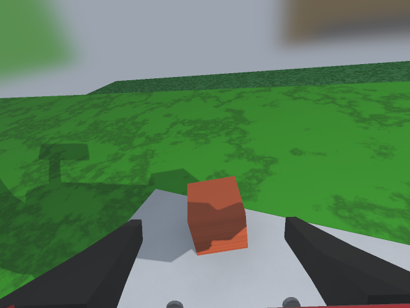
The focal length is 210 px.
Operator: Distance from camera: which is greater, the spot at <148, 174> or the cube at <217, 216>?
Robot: the spot at <148, 174>
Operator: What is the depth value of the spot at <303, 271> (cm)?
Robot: 16.5 cm
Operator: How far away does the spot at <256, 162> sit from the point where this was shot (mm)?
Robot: 292 mm
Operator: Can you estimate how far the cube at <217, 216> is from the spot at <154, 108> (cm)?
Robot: 43.4 cm
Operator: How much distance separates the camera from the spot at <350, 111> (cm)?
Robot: 37.3 cm
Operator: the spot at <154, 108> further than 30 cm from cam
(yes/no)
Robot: yes
